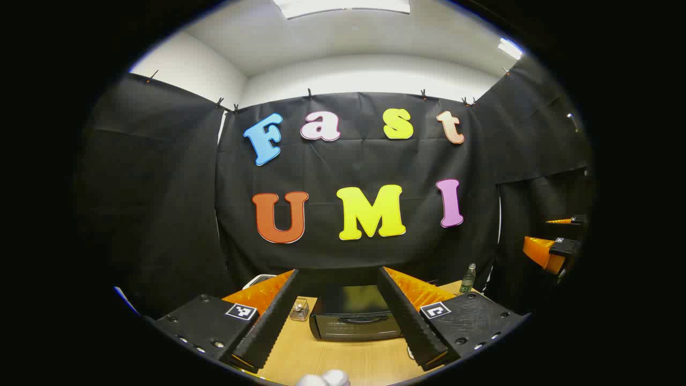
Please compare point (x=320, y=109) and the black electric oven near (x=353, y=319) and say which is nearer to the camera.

I'd say the black electric oven near (x=353, y=319).

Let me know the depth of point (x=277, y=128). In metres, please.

Its depth is about 0.883 m.

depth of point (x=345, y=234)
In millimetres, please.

Estimated at 777 mm.

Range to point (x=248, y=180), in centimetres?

The camera is 83.2 cm from point (x=248, y=180).

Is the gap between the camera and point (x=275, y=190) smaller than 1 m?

Yes.

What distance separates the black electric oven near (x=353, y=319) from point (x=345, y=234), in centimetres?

I get 47.1 cm.

